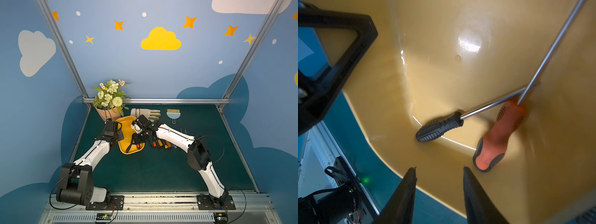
**Question:** Quick one: depth of the black handle @ <439, 126>?
(1) 8.2 cm (2) 14.8 cm
**Answer:** 2

**Question:** Which is farther from the spot the photo was taken from, the spot at pixel <525, 28> or the spot at pixel <391, 30>?
(1) the spot at pixel <525, 28> (2) the spot at pixel <391, 30>
**Answer:** 2

**Question:** depth from camera for the spot at pixel <423, 23>
(1) 11.9 cm (2) 36.9 cm (3) 65.1 cm (4) 20.9 cm
**Answer:** 1

**Question:** How far is it from the black handle @ <439, 126> over to the orange handle @ <499, 135>?
(1) 6.4 cm (2) 15.8 cm (3) 10.0 cm
**Answer:** 1

**Question:** between the spot at pixel <486, 174> and the spot at pixel <362, 87> which is further from camera
(1) the spot at pixel <362, 87> (2) the spot at pixel <486, 174>
**Answer:** 2

